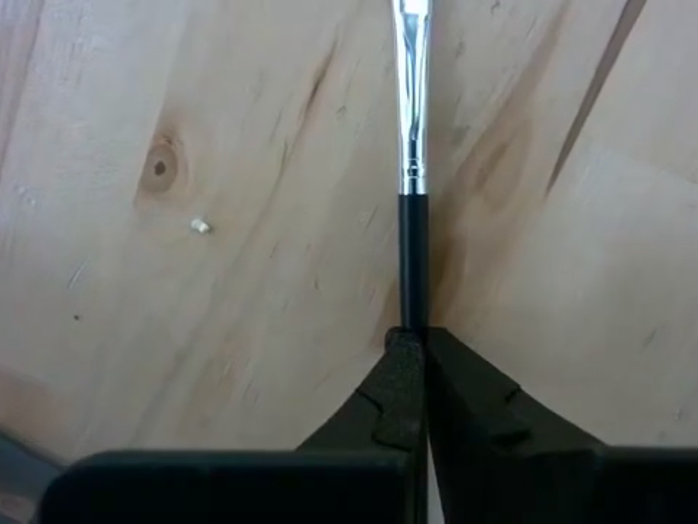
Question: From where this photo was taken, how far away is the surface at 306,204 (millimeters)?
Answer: 103

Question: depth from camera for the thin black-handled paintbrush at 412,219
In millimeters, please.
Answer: 99

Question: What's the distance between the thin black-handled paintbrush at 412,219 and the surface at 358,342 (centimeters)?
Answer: 3.1

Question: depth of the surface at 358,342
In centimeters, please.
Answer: 10.8

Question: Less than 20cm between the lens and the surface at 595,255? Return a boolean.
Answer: True

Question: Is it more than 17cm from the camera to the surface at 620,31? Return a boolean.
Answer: False

